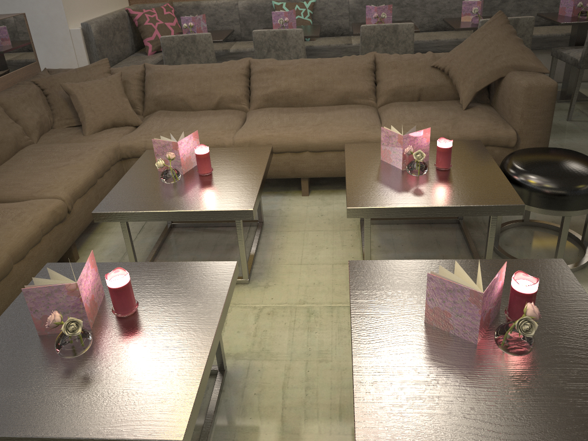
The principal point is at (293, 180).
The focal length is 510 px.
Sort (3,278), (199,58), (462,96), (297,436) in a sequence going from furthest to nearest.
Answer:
(199,58) > (462,96) > (3,278) > (297,436)

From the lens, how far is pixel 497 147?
2.68 meters

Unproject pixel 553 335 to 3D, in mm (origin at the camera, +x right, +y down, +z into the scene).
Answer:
(652, 389, 1276)

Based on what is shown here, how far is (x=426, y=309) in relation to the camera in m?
1.33

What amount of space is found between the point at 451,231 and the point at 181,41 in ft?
7.80

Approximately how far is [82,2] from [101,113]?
5.74 feet

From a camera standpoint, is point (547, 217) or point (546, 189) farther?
point (547, 217)

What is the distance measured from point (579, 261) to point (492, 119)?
0.89 meters

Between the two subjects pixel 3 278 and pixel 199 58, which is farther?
pixel 199 58

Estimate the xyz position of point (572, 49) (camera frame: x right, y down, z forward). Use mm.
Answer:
(2095, -983, 3814)

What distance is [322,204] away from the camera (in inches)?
112

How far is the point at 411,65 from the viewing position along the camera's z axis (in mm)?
3044

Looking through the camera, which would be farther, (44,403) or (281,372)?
(281,372)

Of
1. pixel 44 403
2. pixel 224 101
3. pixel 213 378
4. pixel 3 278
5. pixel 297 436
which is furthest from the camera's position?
pixel 224 101

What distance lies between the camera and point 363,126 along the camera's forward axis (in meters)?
2.77

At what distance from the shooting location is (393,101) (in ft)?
10.2

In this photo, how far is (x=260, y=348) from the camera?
6.12ft

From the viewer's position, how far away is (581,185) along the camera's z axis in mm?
1985

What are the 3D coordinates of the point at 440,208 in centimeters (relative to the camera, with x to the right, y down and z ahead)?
(55, 10, 190)

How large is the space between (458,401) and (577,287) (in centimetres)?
57

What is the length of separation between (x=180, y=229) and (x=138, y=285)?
1120mm

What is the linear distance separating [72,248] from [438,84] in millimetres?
2195

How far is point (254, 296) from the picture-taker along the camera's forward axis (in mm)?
2144
